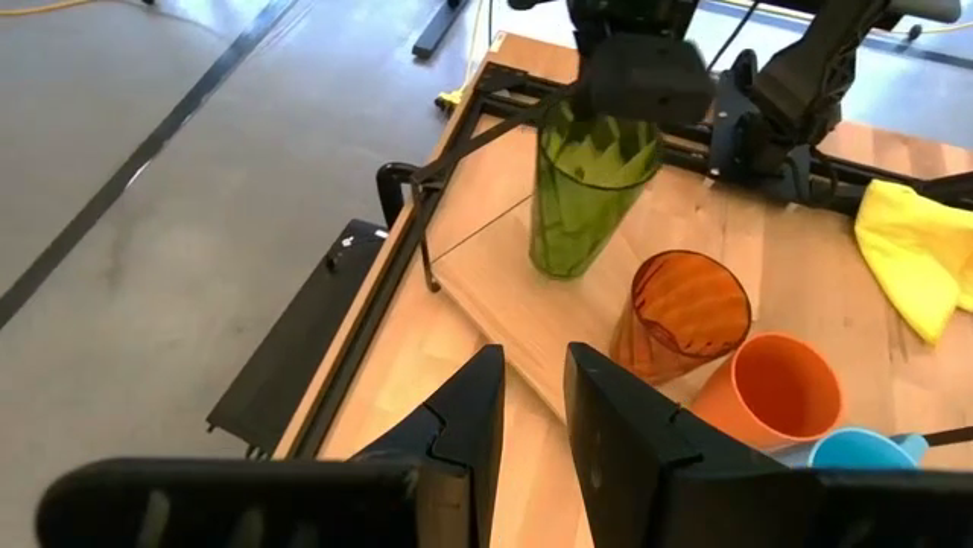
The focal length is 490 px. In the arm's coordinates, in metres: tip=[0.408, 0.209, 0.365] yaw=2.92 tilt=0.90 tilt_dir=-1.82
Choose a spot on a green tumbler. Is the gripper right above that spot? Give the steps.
Green tumbler: pixel (583, 198)
Spot straight below the gripper: (487, 527)
Gap right in the picture ≈ 0.064 m
Gap up in the picture ≈ 0.203 m
Picture right, in the arm's axes = (cos(yaw), sin(yaw)) = (cos(2.92), sin(2.92)) = (-0.976, 0.220)
Picture up, in the arm's axes = (-sin(yaw), cos(yaw)) = (-0.220, -0.976)
Move = gap right × picture right + gap up × picture up = 0.064 × (-0.976, 0.220) + 0.203 × (-0.220, -0.976) = (-0.107, -0.184) m
Goal = tip + move = (0.408, 0.209) + (-0.107, -0.184) = (0.301, 0.025) m
Length of the move = √((-0.107)² + (-0.184)²) = 0.213 m
Lined up (within 0.02 m)? 0.213 ≥ 0.02, so no
